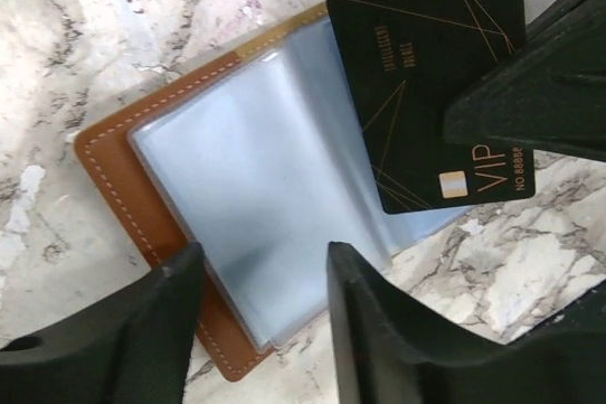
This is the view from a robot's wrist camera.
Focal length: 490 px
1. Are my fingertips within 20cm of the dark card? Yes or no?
Yes
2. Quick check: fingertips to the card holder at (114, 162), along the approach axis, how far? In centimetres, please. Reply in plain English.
Close to 2.1cm.
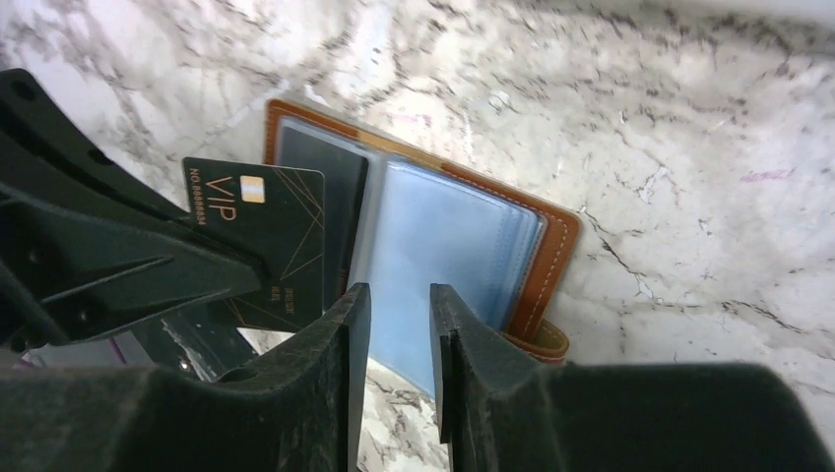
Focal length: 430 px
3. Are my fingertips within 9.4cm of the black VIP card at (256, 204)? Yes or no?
Yes
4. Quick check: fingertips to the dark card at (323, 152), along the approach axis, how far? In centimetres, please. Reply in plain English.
Close to 7.4cm.
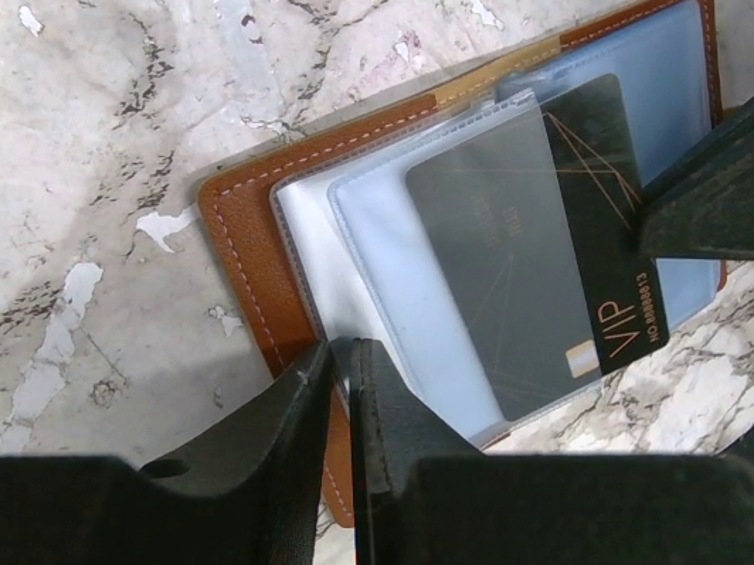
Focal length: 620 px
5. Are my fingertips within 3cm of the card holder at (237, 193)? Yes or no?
No
